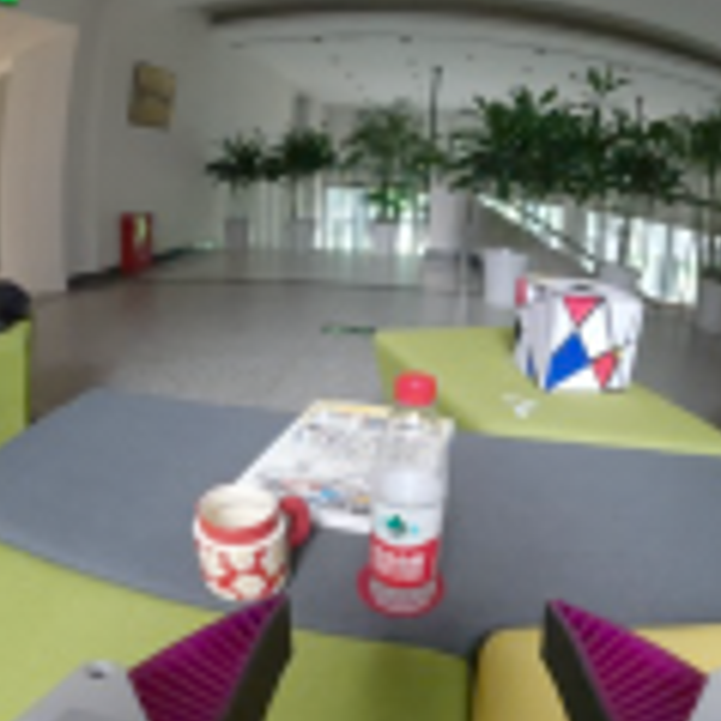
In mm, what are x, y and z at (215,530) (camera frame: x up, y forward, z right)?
(-150, 452, -135)

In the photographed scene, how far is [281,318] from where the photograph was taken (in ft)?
10.864

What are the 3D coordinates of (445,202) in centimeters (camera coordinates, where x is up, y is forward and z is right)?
(162.7, 523.2, 83.7)

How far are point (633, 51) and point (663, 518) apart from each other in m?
6.059

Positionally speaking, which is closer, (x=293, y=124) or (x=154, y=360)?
(x=154, y=360)

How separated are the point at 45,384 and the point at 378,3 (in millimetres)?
5214

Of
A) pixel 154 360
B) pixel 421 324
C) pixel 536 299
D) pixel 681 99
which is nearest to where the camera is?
pixel 536 299

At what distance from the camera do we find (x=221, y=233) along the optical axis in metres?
6.819

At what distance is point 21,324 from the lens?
1520mm

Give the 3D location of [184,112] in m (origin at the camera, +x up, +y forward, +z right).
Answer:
(2.877, 5.402, -2.079)

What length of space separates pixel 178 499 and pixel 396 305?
323.2 centimetres

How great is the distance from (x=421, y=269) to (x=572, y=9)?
3.323m

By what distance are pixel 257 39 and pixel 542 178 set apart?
189.74 inches

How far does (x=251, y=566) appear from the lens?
45.5 cm

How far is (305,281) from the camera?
4.567 m

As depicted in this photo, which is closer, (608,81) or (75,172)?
(608,81)

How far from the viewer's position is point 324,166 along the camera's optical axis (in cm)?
585.7

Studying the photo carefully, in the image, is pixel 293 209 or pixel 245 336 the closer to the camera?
pixel 245 336

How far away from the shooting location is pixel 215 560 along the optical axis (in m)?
0.458

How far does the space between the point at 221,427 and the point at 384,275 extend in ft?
13.783

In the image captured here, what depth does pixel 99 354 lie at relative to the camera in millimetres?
2563

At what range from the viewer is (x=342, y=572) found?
0.526 m

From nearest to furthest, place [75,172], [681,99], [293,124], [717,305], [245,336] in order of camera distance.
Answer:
1. [245,336]
2. [717,305]
3. [75,172]
4. [681,99]
5. [293,124]
